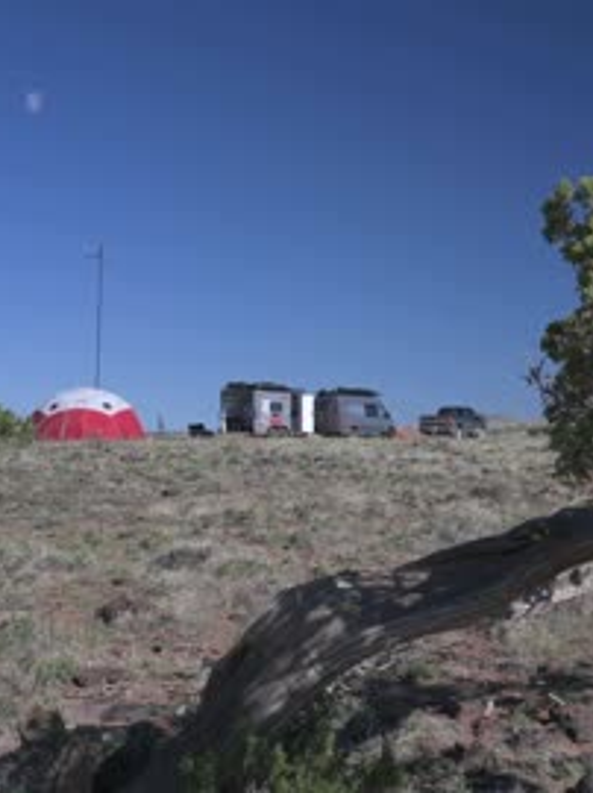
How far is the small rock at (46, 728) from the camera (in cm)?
1026.6
